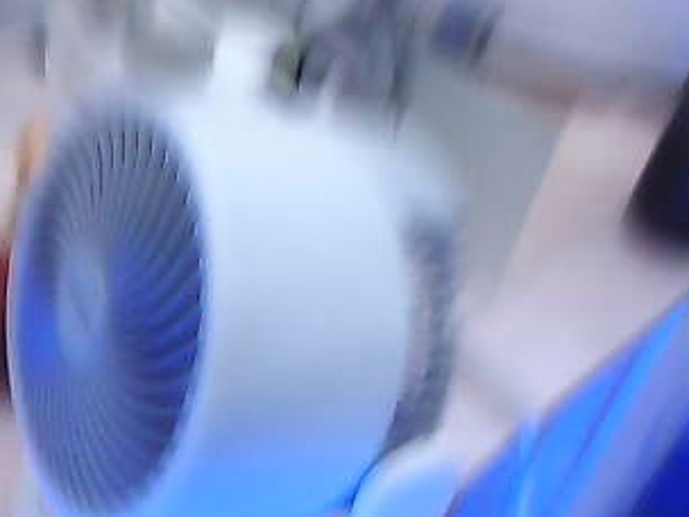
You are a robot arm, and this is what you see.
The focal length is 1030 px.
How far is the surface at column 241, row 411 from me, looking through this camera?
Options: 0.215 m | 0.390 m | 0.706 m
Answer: 0.390 m
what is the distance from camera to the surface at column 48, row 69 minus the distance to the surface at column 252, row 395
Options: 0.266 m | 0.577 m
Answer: 0.577 m
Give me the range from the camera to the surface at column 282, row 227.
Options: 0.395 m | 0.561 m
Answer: 0.395 m
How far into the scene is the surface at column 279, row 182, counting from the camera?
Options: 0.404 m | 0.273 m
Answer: 0.404 m
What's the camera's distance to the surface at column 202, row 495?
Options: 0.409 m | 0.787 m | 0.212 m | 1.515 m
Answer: 0.409 m
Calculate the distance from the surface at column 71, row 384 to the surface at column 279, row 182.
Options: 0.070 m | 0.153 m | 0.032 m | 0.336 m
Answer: 0.153 m
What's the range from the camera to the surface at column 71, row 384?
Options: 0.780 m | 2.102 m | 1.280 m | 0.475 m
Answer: 0.475 m
